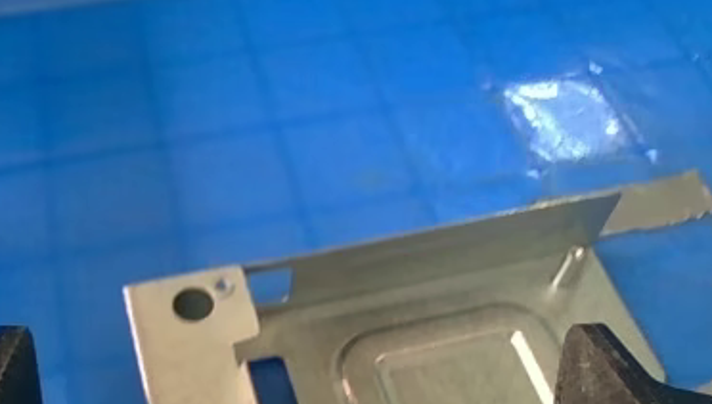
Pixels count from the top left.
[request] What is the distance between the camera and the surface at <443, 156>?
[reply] approx. 9.6 in
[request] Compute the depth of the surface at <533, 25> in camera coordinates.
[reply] approx. 11.0 in
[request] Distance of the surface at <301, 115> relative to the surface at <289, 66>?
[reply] approx. 0.8 in
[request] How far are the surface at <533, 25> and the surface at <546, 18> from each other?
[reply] approx. 0.2 in
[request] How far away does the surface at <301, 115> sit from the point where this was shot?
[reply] approx. 9.8 in
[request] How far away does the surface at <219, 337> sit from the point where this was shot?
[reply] approx. 7.2 in
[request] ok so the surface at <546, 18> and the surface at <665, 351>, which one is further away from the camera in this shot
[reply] the surface at <546, 18>
